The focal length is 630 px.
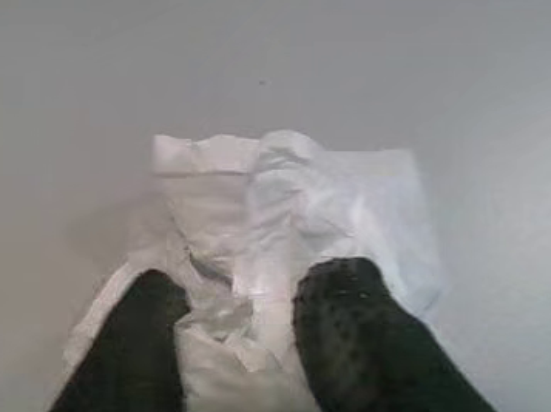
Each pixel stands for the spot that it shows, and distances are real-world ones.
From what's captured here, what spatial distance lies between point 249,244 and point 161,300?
2.4 cm

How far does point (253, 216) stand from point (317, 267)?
17 millimetres

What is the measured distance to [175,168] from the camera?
116mm

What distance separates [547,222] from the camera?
0.124 meters

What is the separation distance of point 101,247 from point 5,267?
0.84 inches

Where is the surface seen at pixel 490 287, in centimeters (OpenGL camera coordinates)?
(3.7, -1.5, -11.5)

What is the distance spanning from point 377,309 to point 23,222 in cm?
9.0

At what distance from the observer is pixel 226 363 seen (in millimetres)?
83

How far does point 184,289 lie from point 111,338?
0.029 m

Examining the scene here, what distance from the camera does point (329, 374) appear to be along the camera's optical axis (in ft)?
0.244

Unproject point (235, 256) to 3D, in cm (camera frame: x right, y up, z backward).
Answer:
(-0.7, -0.8, -10.3)

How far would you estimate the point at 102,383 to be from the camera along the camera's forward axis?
65 millimetres

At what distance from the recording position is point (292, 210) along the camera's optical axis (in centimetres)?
10.8

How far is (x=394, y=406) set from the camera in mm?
65

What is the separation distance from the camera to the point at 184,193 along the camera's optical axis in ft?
0.370

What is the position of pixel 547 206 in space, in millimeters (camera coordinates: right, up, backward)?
(51, 0, -126)

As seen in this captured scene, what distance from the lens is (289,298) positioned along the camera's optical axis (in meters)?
0.097

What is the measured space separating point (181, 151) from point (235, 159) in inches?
0.43
